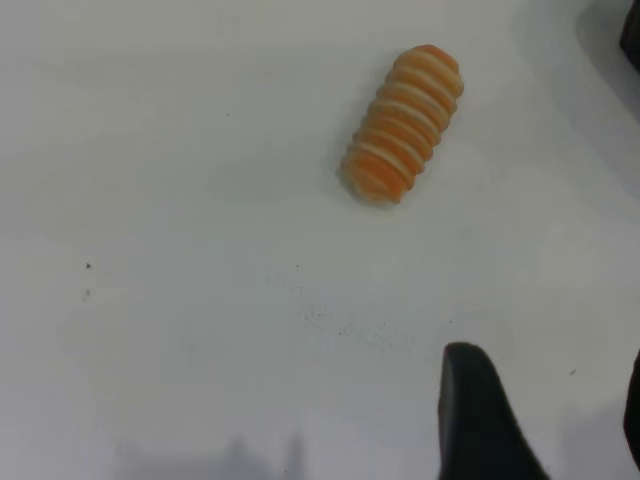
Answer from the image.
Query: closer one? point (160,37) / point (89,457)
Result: Point (89,457)
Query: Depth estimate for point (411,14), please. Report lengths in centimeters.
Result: Around 56.5 cm
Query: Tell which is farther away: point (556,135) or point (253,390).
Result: Point (556,135)
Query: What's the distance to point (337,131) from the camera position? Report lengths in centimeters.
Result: Around 51.9 cm
